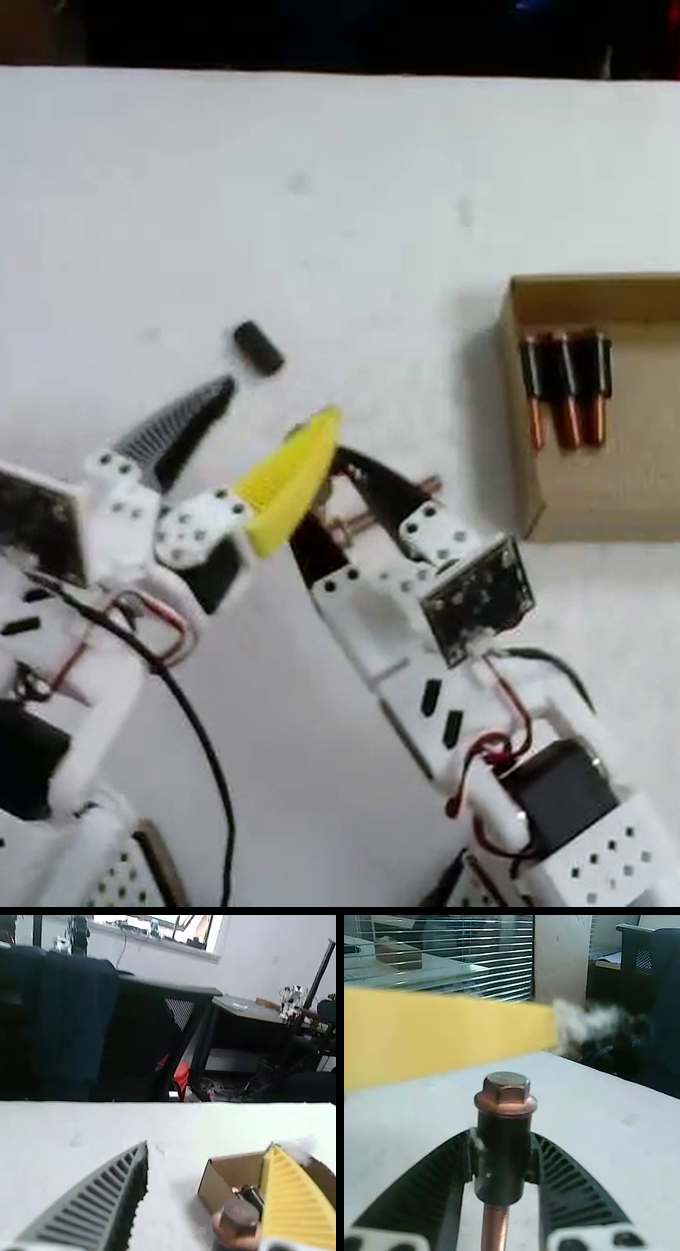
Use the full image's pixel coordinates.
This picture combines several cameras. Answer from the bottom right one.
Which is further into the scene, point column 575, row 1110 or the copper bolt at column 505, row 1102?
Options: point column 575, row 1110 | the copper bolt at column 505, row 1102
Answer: point column 575, row 1110
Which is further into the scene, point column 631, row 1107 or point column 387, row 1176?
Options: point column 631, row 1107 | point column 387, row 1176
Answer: point column 631, row 1107
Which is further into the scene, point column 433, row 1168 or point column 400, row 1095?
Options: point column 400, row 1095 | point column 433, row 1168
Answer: point column 400, row 1095
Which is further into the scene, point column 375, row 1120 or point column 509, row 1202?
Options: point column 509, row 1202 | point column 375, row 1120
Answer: point column 375, row 1120
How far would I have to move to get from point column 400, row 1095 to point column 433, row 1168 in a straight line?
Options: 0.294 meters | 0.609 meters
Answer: 0.294 meters
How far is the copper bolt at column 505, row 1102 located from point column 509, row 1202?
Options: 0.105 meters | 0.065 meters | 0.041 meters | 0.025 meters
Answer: 0.041 meters
